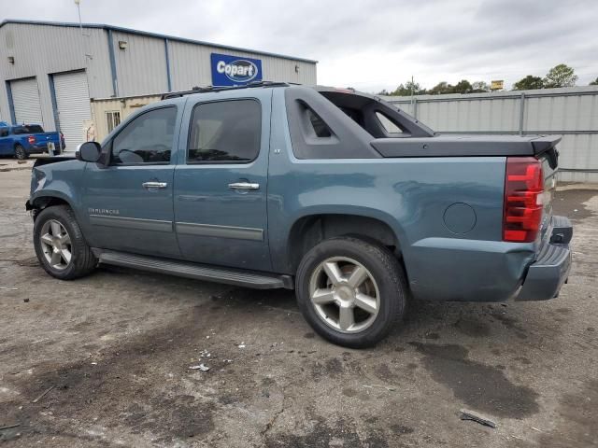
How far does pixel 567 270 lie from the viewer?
309cm

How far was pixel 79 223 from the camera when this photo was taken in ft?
15.8

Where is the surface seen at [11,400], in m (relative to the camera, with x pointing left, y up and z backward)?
(1.67, -1.03, -2.81)

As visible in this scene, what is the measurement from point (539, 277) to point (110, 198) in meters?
3.59

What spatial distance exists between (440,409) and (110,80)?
22.2 metres

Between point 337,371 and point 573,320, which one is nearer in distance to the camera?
point 337,371

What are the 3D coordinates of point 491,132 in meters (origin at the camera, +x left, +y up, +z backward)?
(-5.01, 2.39, -12.53)

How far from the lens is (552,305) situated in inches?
163

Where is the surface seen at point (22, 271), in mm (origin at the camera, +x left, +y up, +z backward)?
(3110, -531, -5438)

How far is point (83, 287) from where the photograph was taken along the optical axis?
4.88 metres

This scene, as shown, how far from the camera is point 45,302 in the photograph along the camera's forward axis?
4.43m

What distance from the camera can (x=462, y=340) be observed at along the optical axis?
3.53m

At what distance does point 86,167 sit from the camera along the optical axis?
4.62 m

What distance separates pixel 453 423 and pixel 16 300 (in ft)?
13.1

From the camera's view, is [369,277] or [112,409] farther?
[369,277]

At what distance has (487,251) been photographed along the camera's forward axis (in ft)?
9.18

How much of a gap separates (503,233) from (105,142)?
3559 mm

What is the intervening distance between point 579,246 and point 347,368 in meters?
4.32

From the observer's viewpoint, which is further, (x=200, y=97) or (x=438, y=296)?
(x=200, y=97)

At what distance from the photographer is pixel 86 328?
12.6 ft

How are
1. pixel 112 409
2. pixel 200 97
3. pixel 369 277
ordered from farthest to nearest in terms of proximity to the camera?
pixel 200 97 → pixel 369 277 → pixel 112 409

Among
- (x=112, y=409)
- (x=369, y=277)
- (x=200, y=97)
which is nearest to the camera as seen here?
(x=112, y=409)

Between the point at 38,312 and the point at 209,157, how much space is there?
2.06 metres
